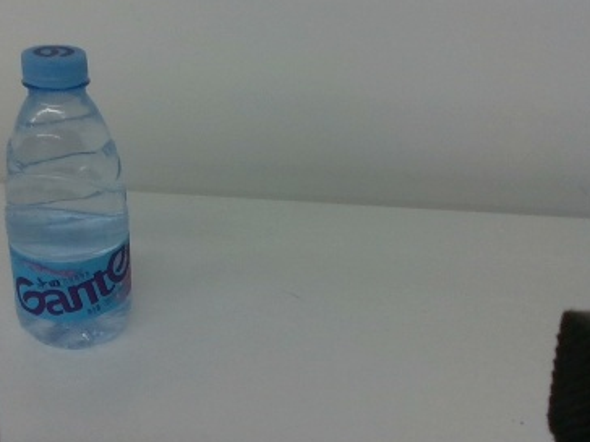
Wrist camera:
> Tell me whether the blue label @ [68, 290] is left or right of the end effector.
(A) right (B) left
(B) left
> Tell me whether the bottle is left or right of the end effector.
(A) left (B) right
(A) left
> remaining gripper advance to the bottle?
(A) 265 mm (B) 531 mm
(A) 265 mm
